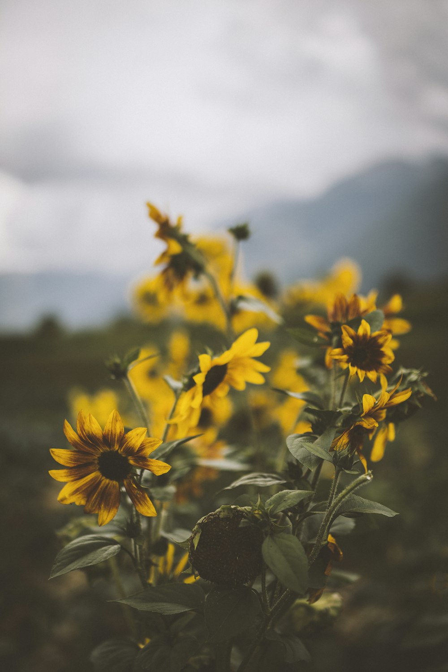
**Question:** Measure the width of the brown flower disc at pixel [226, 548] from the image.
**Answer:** Around 7.0 centimetres, I'd say.

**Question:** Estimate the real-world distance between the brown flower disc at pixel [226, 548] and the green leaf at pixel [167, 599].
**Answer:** About 9.1 centimetres, straight-line.

